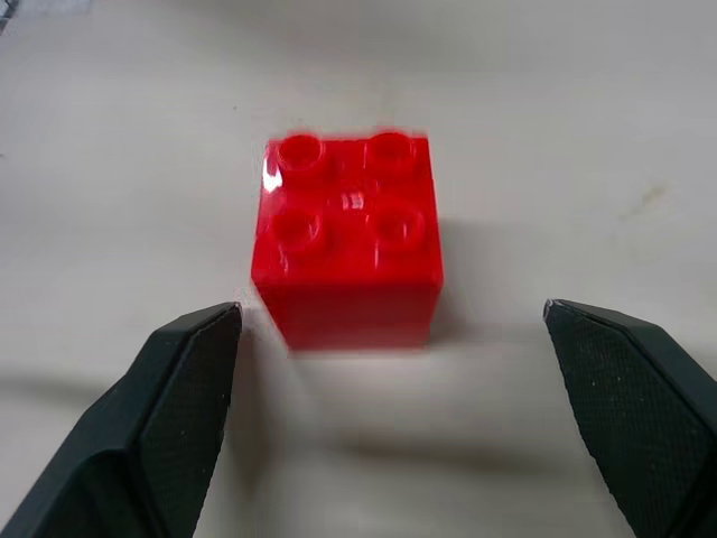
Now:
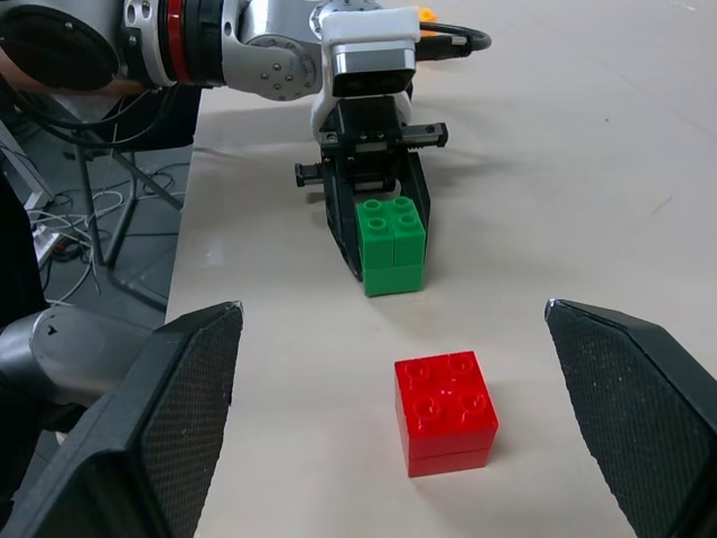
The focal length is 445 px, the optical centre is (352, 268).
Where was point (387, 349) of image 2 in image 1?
hidden
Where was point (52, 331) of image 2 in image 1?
out of view
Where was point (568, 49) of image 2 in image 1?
out of view
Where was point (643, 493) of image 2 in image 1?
on the gripper
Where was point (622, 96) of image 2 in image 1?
out of view
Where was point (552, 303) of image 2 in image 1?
on the gripper
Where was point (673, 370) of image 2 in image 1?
on the gripper
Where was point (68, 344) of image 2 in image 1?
out of view
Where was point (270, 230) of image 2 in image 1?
out of view
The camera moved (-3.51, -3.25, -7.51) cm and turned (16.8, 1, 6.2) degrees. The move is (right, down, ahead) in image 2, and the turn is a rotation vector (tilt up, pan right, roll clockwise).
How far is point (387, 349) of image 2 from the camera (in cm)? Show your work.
Same point in image 1: hidden, so can't triangulate
Depth by eye ≈ 20.9 cm
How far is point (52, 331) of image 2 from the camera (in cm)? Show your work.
Same point in image 1: out of view, so can't triangulate
Depth by eye ≈ 36.4 cm
